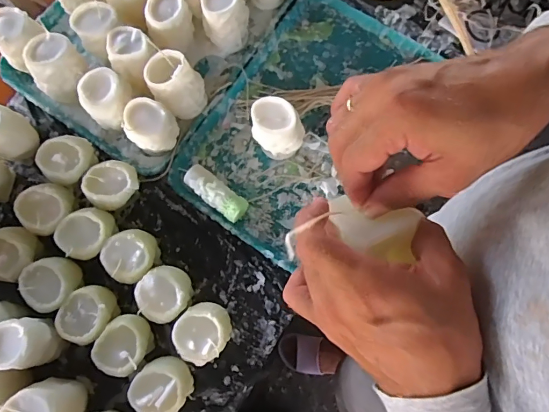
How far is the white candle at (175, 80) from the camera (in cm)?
64.5
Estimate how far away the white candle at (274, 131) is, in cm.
63.5
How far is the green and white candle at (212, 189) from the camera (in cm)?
65.0
